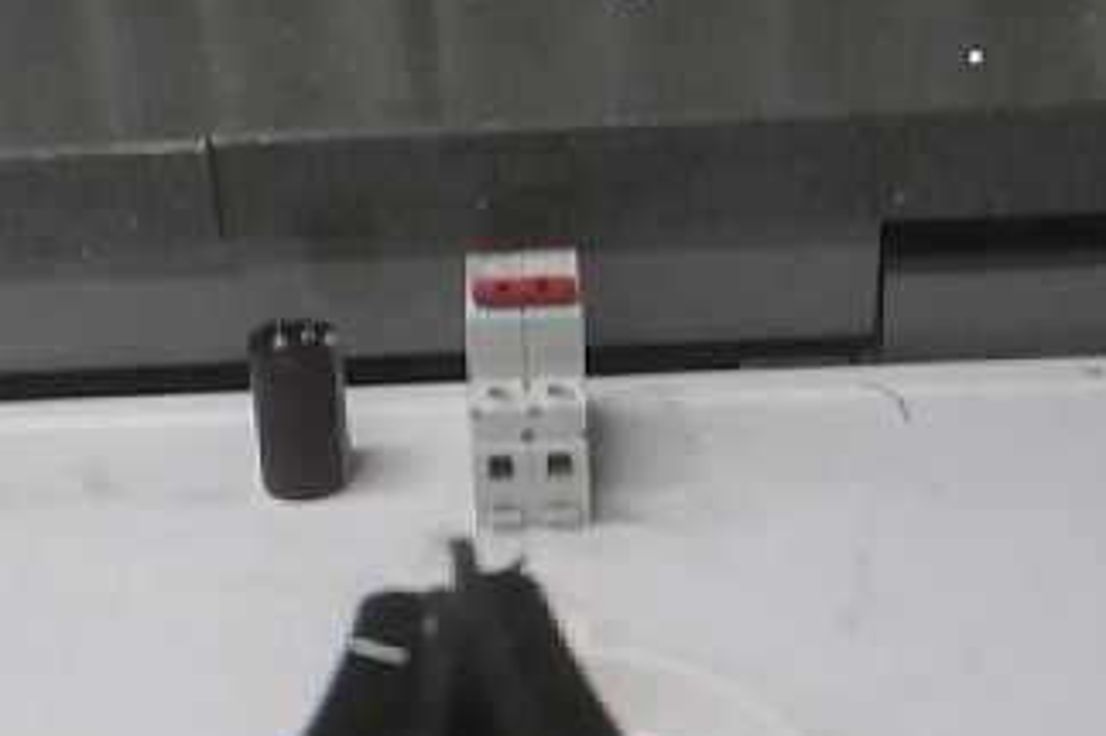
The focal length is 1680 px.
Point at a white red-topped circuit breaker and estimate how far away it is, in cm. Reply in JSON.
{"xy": [525, 391], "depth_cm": 50.5}
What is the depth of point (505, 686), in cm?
9.7
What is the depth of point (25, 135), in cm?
58.5
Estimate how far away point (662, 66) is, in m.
0.61
